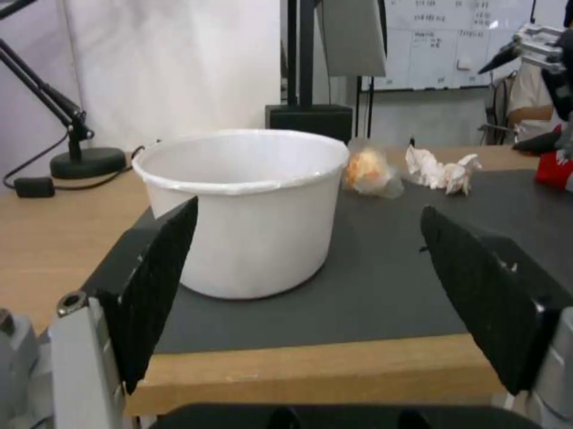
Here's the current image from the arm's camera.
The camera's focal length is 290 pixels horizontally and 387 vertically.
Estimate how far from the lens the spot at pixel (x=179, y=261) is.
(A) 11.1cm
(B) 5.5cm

(A)

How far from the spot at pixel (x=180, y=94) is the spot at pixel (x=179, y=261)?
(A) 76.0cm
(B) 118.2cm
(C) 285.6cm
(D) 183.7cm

(A)

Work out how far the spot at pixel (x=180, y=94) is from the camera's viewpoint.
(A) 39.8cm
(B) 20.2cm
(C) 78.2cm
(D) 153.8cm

(C)

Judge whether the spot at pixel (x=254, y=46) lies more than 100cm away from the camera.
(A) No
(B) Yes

(A)

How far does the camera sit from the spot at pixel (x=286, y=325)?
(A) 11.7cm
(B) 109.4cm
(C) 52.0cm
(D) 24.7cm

(D)

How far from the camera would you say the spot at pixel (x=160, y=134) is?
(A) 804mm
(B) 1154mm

(A)

